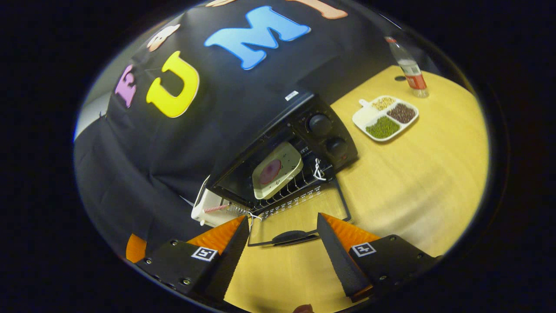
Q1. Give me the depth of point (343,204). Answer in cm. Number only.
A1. 20.0

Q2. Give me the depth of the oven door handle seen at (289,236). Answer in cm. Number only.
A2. 22.2

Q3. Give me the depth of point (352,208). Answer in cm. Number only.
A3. 21.5

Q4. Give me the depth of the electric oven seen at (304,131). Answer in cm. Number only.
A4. 22.9

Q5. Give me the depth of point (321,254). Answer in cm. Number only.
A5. 18.7

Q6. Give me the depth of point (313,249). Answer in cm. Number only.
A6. 20.5

